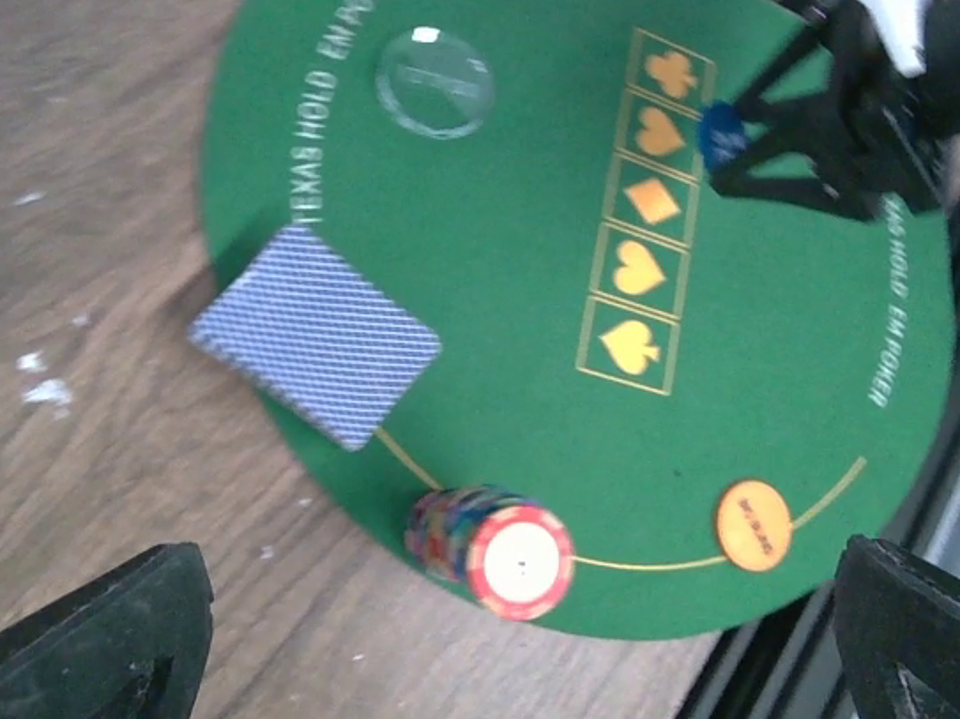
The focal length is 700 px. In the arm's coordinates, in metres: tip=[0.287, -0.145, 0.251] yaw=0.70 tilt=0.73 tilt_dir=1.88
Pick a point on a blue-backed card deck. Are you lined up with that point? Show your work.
Blue-backed card deck: at (301, 324)
Going straight down, the gripper lands at: (356, 523)
Offset right in the image: about -0.029 m
Offset up in the image: about 0.085 m
Image right, in the arm's axes = (cos(yaw), sin(yaw)) = (cos(0.70), sin(0.70)) = (0.765, 0.644)
Image up, in the arm's axes = (-sin(yaw), cos(yaw)) = (-0.644, 0.765)
Move = offset right * image right + offset up * image up = -0.029 * (0.765, 0.644) + 0.085 * (-0.644, 0.765) = (-0.077, 0.046) m
New position = tip + move = (0.287, -0.145) + (-0.077, 0.046) = (0.210, -0.099) m
Distance to move = sqrt((-0.077)^2 + 0.046^2) = 0.090 m
Lined up (within 0.02 m)? 0.090 >= 0.02, so no
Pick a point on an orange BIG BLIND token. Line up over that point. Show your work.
Orange BIG BLIND token: at (752, 518)
Going straight down, the gripper lands at: (356, 523)
Offset right in the image: about 0.220 m
Offset up in the image: about -0.003 m
Image right, in the arm's axes = (cos(yaw), sin(yaw)) = (cos(0.70), sin(0.70)) = (0.765, 0.644)
Image up, in the arm's axes = (-sin(yaw), cos(yaw)) = (-0.644, 0.765)
Move = offset right * image right + offset up * image up = 0.220 * (0.765, 0.644) + (-0.003) * (-0.644, 0.765) = (0.170, 0.139) m
New position = tip + move = (0.287, -0.145) + (0.170, 0.139) = (0.457, -0.006) m
Distance to move = sqrt(0.170^2 + 0.139^2) = 0.220 m
Lined up to begin with (within 0.02 m)? 0.220 >= 0.02, so no
